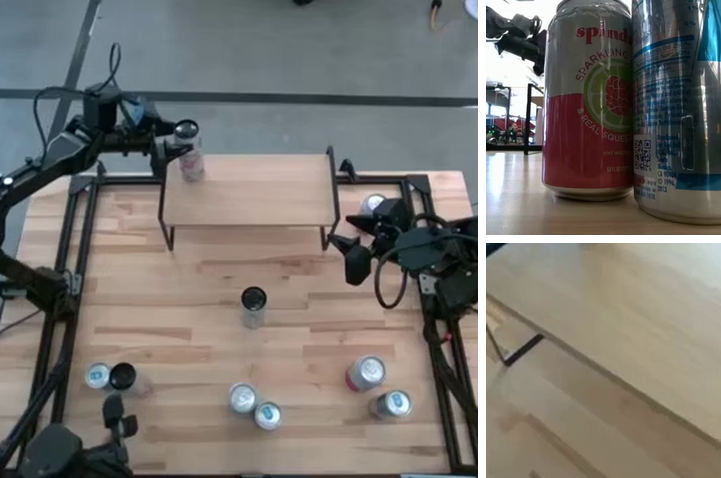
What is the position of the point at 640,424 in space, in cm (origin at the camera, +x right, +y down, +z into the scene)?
(3.8, 6.7, 50.0)

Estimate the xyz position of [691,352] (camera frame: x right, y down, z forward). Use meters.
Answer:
(0.065, -0.006, 0.358)

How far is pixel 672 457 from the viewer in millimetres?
470

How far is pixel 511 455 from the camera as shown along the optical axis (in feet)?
1.653

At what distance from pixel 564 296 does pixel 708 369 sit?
154 millimetres

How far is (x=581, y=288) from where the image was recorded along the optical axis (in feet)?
1.417

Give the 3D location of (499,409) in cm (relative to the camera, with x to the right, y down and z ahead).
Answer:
(-12.2, 5.7, 55.0)

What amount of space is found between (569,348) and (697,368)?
0.106 metres

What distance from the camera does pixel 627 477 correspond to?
464 millimetres

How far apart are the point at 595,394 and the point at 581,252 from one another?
161 mm

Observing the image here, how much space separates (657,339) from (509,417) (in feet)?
0.779

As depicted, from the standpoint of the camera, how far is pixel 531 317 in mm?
420

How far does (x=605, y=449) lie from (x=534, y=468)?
7.6 centimetres

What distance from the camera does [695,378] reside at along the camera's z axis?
342 millimetres

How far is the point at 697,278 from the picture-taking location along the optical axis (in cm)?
41.1

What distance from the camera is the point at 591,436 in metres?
0.501

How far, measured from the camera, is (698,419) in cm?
32.0
